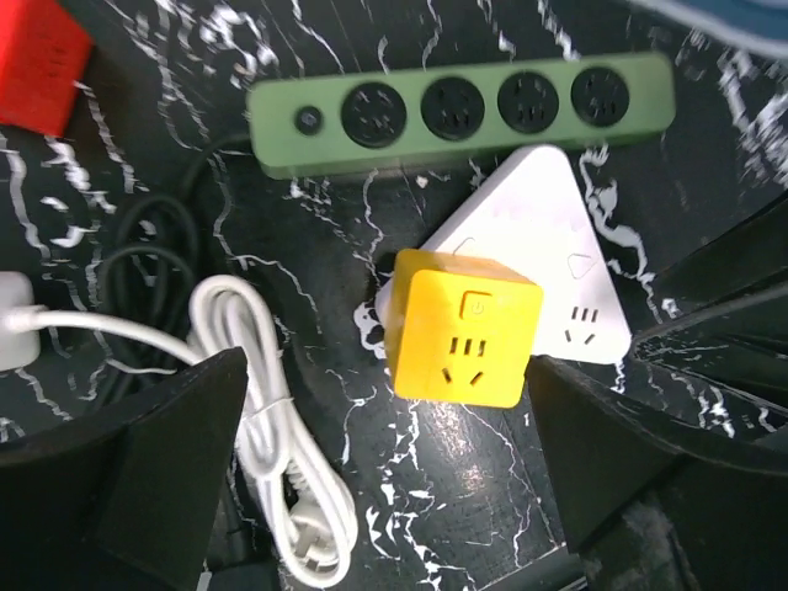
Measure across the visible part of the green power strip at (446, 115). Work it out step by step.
True size: about 24.8 cm
Endpoints: (251, 131), (673, 97)
Apparent size = sqrt((673 - 251)^2 + (131 - 97)^2) = 423 px
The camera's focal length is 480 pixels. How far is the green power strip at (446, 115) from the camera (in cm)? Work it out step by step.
Depth = focal length * true size / apparent size = 480 * 24.8 / 423 = 28.1 cm
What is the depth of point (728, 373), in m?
0.21
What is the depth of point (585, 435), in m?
0.11
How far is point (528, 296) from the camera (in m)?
0.21
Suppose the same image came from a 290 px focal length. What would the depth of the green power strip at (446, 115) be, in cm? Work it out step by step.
Depth = focal length * true size / apparent size = 290 * 24.8 / 423 = 17.0 cm
